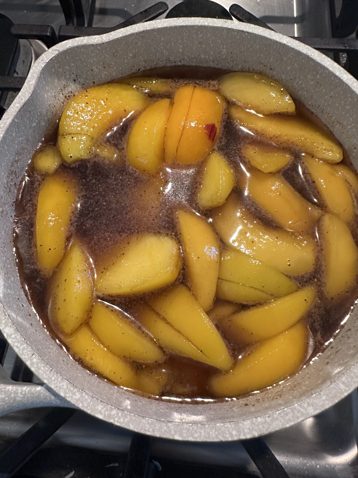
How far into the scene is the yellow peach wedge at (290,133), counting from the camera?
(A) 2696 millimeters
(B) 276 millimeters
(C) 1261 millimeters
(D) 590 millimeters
B
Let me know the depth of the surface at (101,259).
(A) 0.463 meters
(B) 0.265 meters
B
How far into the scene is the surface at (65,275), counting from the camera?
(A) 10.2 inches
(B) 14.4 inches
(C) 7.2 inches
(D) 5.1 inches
A
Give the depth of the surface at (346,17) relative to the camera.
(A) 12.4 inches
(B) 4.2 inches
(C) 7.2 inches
A
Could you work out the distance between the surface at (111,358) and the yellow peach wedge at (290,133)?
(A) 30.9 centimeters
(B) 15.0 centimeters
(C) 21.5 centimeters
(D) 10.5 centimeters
B
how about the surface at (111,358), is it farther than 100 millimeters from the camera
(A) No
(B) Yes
B
